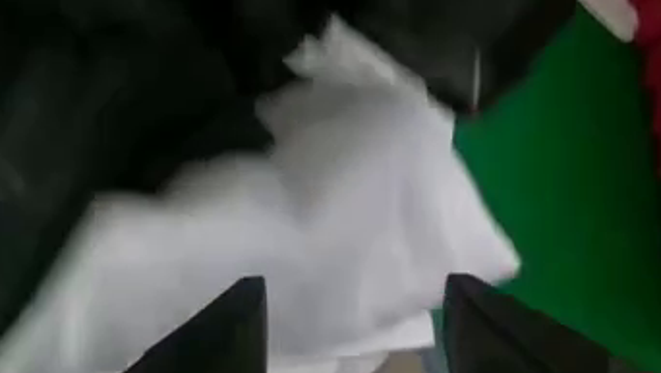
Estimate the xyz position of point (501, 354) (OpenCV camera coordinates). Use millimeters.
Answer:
(22, 22, 82)

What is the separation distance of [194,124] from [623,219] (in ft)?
1.263

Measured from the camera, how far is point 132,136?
12.9 cm

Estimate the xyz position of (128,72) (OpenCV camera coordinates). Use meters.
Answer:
(-0.039, -0.022, 0.118)

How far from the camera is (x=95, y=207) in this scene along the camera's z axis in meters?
0.129

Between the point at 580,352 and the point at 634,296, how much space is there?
412 mm

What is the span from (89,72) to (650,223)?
1.430ft

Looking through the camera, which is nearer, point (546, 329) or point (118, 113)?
point (546, 329)

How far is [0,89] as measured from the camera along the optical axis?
11.5cm

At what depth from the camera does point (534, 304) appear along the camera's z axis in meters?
0.422

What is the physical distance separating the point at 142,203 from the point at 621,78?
0.413 meters

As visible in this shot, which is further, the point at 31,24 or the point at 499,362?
the point at 31,24

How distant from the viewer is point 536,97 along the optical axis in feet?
1.450

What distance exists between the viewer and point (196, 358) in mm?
73

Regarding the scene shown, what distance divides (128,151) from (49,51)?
0.026 metres

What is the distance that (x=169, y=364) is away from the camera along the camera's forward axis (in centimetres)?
7.1

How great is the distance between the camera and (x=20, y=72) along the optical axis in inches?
4.54

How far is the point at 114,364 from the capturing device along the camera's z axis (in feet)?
0.470

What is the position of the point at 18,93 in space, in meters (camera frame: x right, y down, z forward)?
(-0.059, -0.017, 0.115)

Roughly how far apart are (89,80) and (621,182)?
0.419 meters
